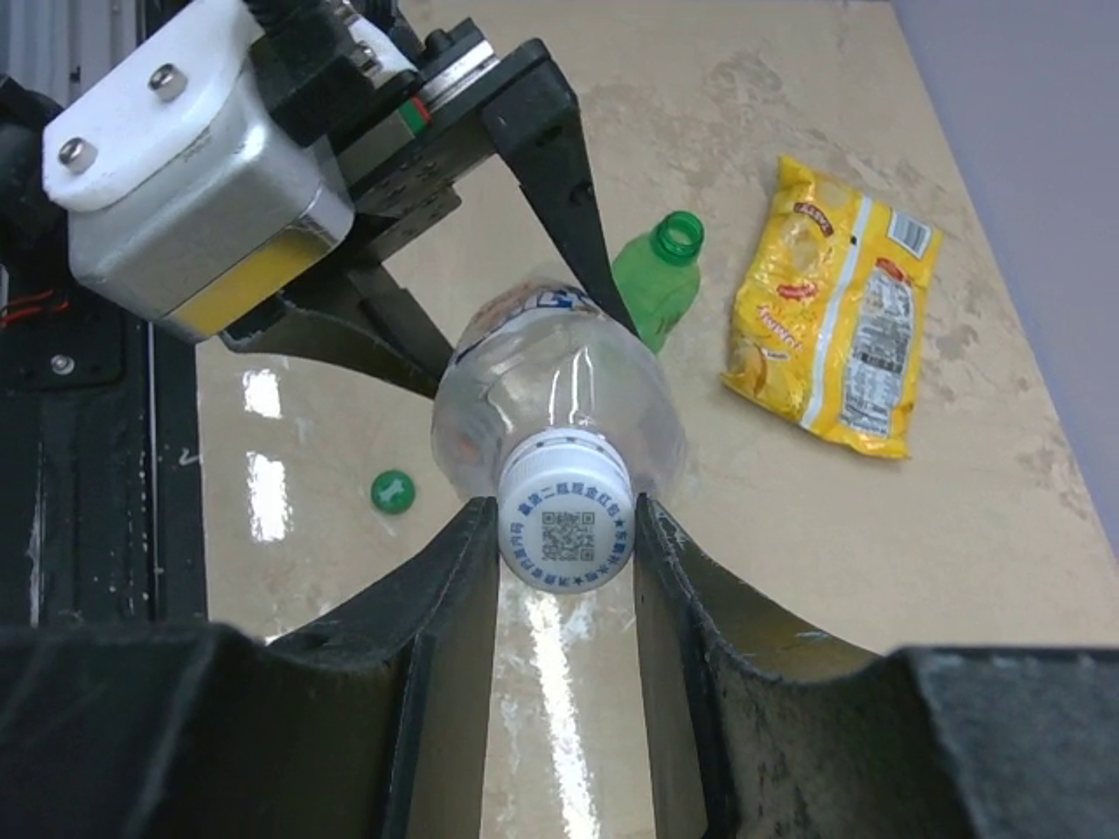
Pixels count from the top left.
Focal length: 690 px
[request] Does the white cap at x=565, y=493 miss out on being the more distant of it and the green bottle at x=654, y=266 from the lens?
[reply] yes
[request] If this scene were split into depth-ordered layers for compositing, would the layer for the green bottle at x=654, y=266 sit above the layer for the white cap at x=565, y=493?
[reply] no
